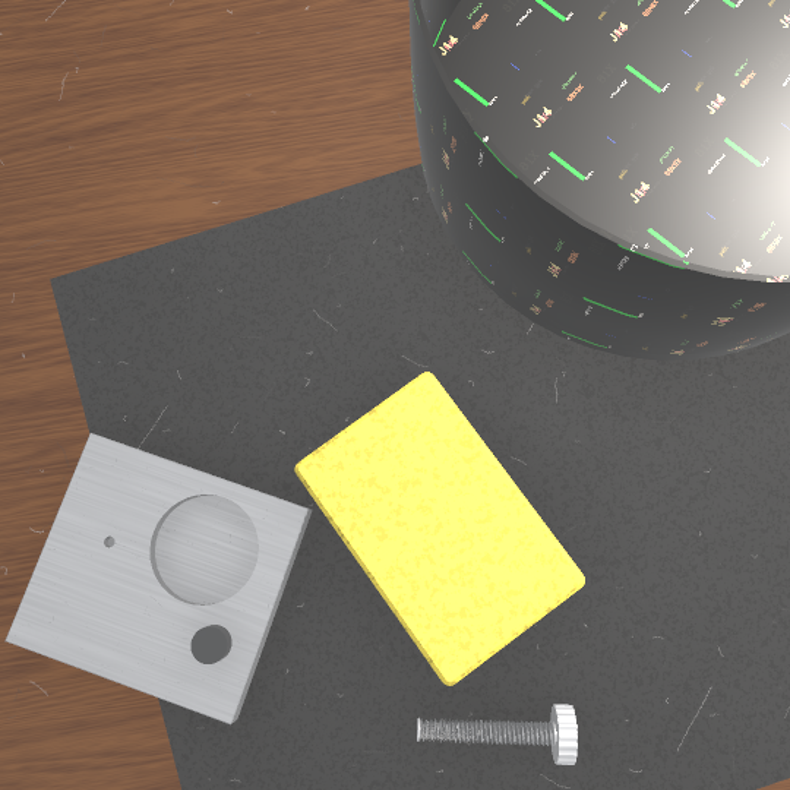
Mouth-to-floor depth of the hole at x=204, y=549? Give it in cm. 0.8
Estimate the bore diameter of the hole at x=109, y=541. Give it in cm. 0.5
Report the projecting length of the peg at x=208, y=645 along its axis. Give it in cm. 0.9
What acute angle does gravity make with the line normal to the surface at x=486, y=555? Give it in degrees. 0
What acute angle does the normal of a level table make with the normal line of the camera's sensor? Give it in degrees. 10
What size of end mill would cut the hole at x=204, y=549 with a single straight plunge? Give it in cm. 4.9
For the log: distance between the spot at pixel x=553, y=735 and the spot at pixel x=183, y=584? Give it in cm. 17.5
